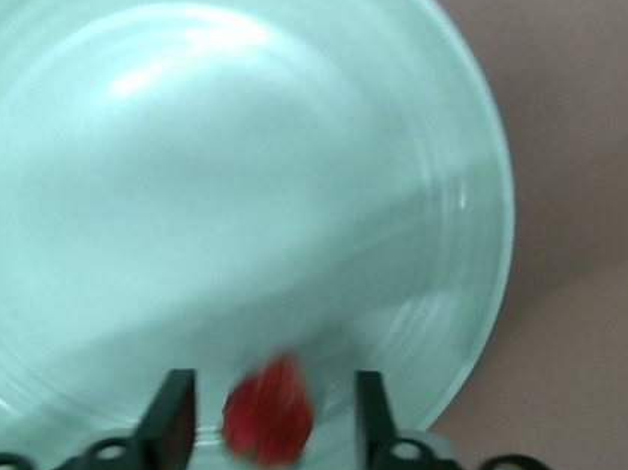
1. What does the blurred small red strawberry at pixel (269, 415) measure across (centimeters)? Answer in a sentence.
A gripper closing on the blurred small red strawberry at pixel (269, 415) needs an opening of about 2.9 cm.
